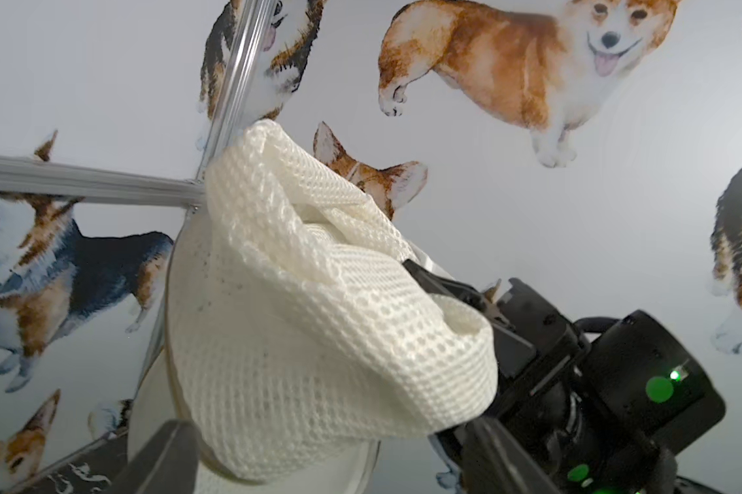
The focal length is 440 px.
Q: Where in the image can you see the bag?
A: (297, 300)
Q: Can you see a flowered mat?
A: no
